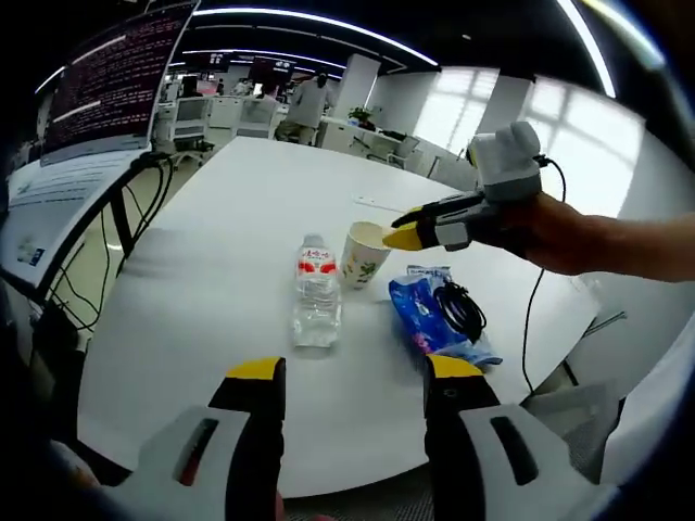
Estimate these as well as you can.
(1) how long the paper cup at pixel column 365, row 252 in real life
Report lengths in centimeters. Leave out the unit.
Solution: 10
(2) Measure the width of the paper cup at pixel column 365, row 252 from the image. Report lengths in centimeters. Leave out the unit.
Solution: 6
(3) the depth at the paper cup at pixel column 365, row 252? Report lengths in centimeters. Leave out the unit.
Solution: 29
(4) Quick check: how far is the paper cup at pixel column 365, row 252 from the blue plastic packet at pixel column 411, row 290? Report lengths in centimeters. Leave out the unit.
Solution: 10
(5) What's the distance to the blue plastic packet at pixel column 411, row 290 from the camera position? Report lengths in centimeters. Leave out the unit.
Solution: 33
